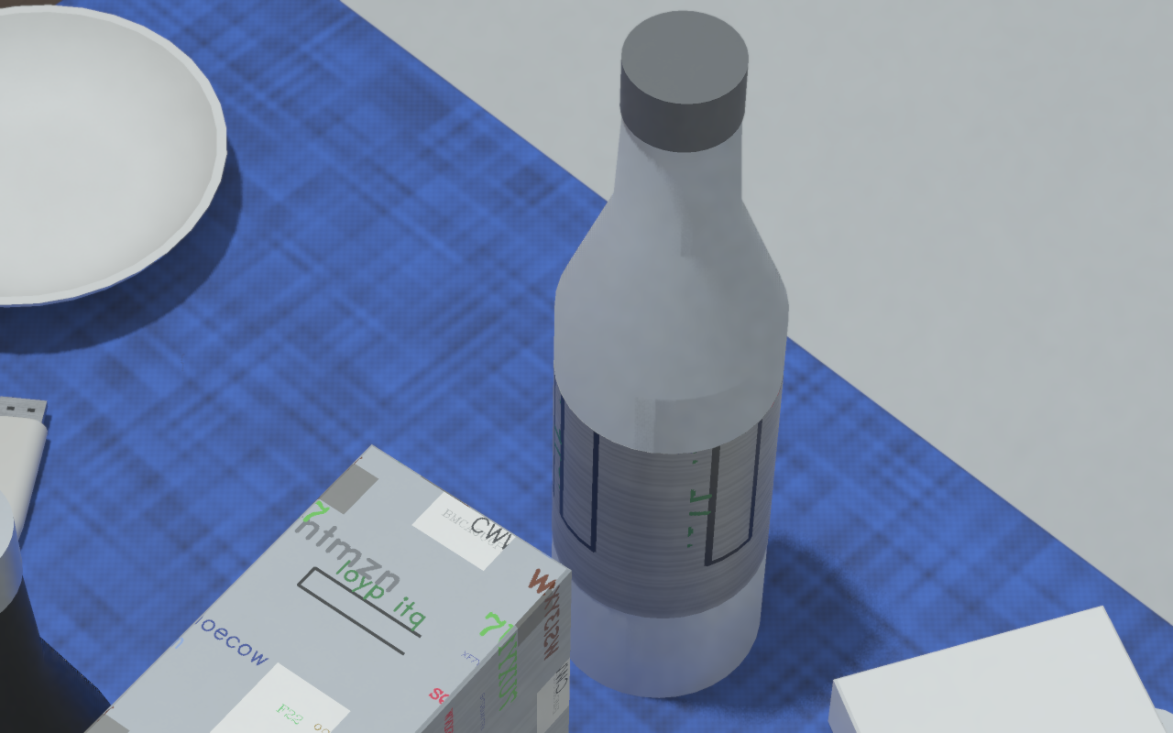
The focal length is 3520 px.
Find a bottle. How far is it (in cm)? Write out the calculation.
Location: (669, 379)
Edge pixels: (554, 352), (784, 356)
Span in the image = sqrt((784 - 554)**2 + (356 - 352)**2) = 230 px
Actual span ~ 5.9 cm
Depth = focal length * actual span / span in the image = 3520 * 5.9 / 230 = 90.3 cm
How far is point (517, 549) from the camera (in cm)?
76.1
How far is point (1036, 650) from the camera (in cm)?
97.3
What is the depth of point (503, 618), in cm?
75.0
